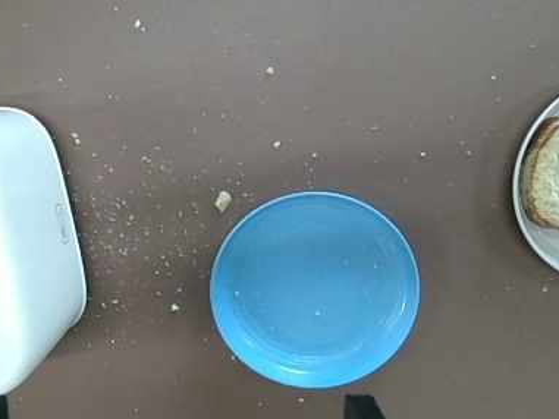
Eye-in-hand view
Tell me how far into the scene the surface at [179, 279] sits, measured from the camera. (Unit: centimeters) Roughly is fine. Roughly 57 cm.
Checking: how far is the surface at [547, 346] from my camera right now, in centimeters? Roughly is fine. It's about 60 cm away.
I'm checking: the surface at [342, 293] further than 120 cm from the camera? no
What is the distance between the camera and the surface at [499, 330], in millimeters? About 590 mm.
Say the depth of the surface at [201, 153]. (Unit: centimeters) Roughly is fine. About 54 cm from the camera.
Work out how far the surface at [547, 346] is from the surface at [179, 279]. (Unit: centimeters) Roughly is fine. Straight line: 37 cm.
